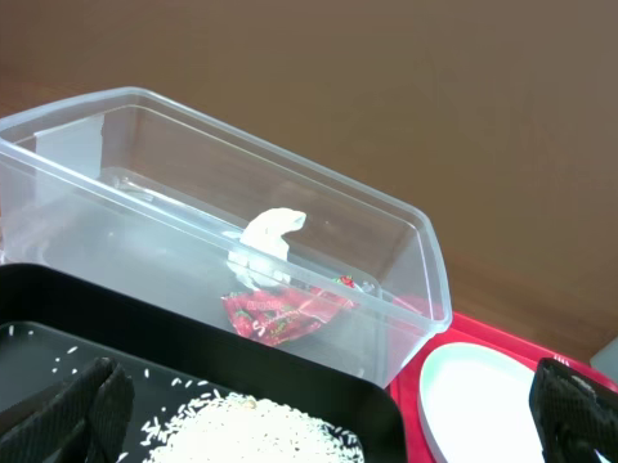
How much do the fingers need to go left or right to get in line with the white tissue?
Close to 4.6 cm left.
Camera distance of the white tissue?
The white tissue sits about 38.0 cm away.
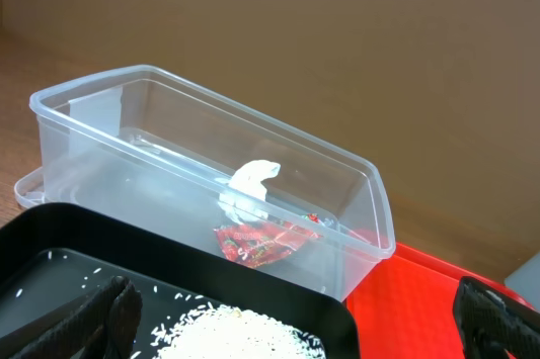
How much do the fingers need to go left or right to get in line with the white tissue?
Close to 4.4 cm left.
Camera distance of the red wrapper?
The red wrapper sits about 27.7 cm away.
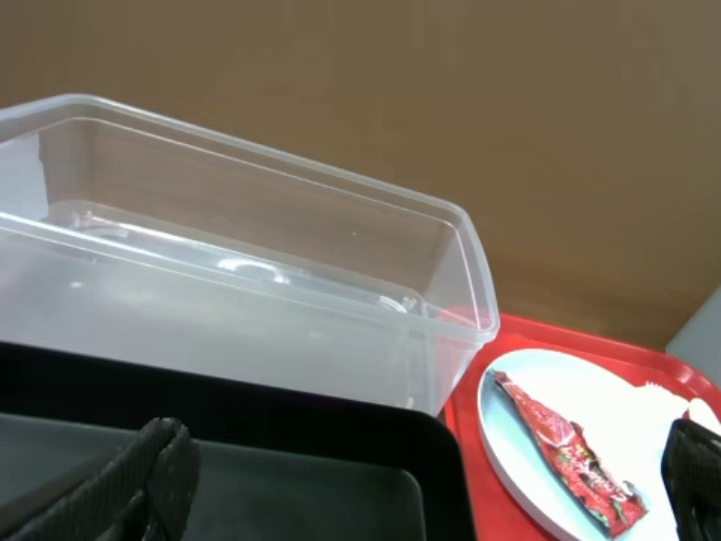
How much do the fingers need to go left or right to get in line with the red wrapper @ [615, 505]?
Close to 11.7 cm right.
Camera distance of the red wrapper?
The red wrapper sits about 30.7 cm away.
